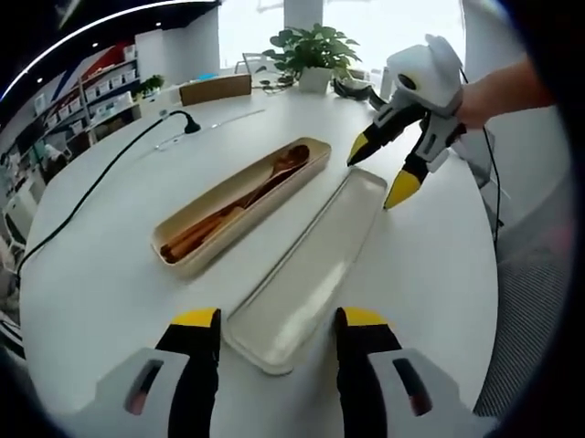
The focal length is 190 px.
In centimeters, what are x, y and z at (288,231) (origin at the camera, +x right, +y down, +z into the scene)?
(0.2, 0.9, 17.3)

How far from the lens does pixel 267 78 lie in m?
0.64

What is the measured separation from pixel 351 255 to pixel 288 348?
3.56 inches

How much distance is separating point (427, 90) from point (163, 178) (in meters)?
0.34

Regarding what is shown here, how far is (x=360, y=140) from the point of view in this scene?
224 mm

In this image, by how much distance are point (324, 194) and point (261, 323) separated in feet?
0.49

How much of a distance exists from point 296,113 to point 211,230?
0.41m

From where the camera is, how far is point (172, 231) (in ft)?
0.48

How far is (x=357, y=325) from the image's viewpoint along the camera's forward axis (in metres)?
0.09

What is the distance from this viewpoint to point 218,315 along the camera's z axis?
0.10 m

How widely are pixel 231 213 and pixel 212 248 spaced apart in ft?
0.14

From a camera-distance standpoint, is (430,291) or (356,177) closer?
(430,291)

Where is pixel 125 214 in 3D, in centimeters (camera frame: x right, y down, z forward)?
(-20.4, -0.8, 18.2)

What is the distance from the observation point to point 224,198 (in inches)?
7.25

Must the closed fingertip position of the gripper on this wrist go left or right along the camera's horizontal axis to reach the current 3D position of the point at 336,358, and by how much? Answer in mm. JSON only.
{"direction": "right", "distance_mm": 35}

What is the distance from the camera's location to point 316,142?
245mm

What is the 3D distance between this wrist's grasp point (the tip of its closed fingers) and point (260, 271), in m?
0.03

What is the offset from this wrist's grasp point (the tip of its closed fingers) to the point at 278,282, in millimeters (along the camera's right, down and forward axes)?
(-4, -5, 15)

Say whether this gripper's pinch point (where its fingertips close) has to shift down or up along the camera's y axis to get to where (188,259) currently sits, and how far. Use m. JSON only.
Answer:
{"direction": "up", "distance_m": 0.021}

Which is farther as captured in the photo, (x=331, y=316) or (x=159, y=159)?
(x=159, y=159)

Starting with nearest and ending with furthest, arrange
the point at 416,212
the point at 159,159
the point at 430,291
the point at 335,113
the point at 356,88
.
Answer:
the point at 430,291 < the point at 416,212 < the point at 159,159 < the point at 335,113 < the point at 356,88

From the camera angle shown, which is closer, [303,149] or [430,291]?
[430,291]

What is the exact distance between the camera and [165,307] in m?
0.12

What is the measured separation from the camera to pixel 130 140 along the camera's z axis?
1.253 ft

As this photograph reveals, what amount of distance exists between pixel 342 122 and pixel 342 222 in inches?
13.23

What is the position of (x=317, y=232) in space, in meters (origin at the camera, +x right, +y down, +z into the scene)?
(0.028, 0.010, 0.173)

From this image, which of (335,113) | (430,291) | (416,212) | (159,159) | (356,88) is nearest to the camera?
(430,291)
